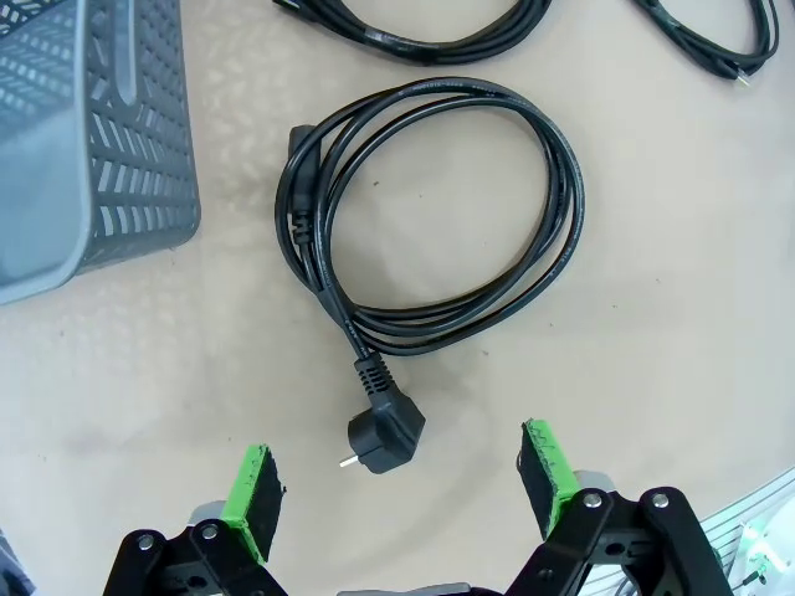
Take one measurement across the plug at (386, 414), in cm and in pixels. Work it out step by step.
True size ≈ 3.4 cm
Edges: (364, 411), (424, 420)
Size in the image = √((424 − 364)² + (420 − 411)²) = 61 px
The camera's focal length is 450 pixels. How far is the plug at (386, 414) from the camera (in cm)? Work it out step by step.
Distance = focal length × true size / size in the image = 450 × 3.4 / 61 = 25.1 cm
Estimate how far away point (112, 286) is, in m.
0.242
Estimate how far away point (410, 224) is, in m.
0.247
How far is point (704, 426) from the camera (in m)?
0.282
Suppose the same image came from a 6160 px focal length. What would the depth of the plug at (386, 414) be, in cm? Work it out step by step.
Distance = focal length × true size / size in the image = 6160 × 3.4 / 61 = 343.3 cm
